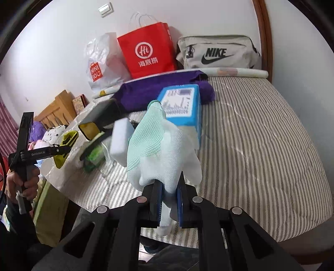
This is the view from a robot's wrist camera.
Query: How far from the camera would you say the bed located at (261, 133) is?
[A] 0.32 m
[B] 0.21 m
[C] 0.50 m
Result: [B]
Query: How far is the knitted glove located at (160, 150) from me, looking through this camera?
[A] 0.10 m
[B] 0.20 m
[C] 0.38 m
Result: [A]
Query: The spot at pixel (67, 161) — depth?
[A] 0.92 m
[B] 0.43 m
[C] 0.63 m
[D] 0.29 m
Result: [D]
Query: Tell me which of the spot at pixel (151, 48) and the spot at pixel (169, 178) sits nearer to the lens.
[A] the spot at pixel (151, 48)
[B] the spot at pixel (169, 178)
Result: [B]
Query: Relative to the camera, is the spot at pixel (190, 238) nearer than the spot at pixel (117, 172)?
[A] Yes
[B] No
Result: [A]
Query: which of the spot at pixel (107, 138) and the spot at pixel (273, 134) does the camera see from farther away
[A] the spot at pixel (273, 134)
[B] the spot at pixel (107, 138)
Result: [B]
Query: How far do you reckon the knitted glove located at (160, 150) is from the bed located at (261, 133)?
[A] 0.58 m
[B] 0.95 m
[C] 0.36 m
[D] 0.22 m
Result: [D]
